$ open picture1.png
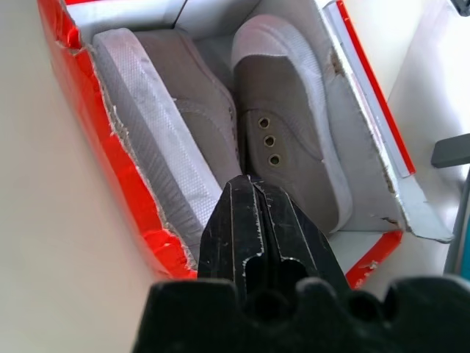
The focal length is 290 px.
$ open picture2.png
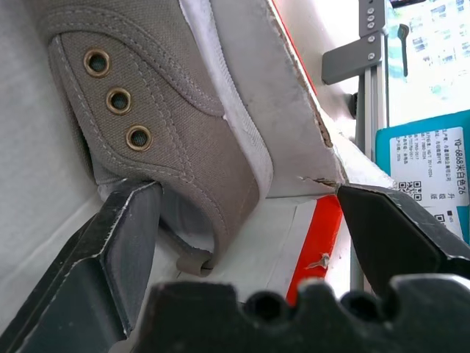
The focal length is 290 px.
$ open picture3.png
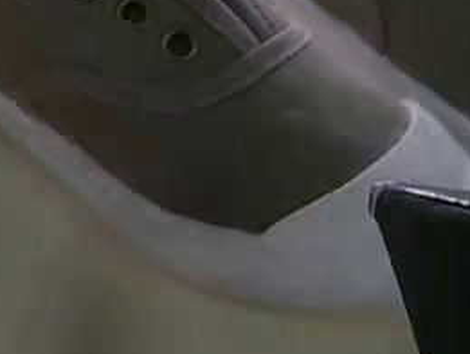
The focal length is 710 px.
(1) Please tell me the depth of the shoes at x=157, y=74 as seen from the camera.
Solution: ~15.6 centimeters
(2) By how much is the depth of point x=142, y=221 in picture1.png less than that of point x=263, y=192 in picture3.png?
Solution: 4.1 centimeters
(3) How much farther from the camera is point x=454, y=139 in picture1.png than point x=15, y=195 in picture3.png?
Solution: 15.7 centimeters
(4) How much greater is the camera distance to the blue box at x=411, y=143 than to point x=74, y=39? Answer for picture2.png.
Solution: ~12.0 centimeters
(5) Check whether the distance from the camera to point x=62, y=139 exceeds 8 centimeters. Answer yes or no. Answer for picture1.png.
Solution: Yes
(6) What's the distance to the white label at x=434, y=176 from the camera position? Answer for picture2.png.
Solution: ~18.7 centimeters
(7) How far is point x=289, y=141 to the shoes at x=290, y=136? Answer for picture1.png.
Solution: ~0.3 centimeters
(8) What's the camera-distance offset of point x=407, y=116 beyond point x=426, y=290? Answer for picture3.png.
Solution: ~8.1 centimeters
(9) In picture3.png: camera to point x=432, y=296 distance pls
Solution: ~9.4 centimeters
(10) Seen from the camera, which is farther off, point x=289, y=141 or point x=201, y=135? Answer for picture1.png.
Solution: Point x=289, y=141
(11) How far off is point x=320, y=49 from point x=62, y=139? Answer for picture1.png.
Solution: ~16.3 centimeters
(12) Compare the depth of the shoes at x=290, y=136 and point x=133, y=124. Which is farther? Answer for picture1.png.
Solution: The shoes at x=290, y=136
